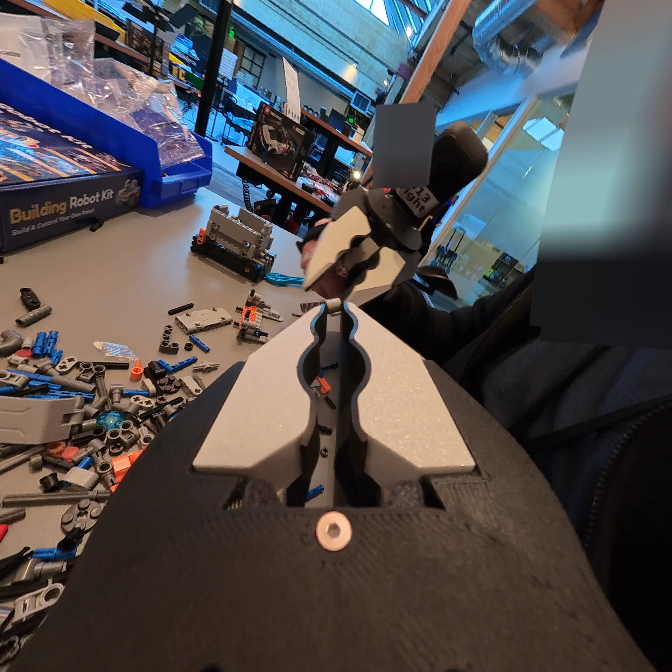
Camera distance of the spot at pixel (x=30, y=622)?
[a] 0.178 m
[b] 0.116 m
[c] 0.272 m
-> b
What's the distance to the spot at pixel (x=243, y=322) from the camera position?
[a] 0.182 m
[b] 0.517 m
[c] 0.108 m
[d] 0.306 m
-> d
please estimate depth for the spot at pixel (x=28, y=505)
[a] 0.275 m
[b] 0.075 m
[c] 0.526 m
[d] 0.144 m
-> d
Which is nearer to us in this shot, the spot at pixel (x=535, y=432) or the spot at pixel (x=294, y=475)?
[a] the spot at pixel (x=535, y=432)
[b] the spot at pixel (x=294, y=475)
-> b
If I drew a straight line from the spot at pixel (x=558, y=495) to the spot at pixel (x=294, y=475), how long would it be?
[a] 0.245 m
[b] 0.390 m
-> a
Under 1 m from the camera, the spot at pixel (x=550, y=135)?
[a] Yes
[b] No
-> b
